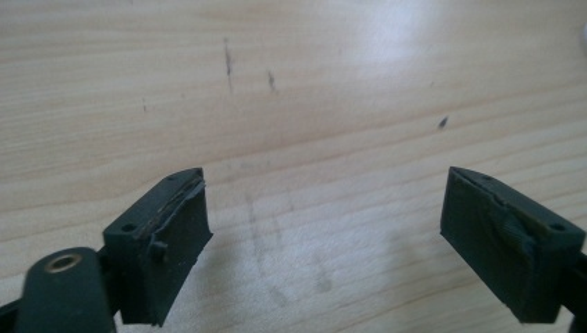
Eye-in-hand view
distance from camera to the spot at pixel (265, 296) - 10.7 centimeters
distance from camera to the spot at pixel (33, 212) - 12.0 centimeters
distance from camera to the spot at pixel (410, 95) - 15.7 centimeters
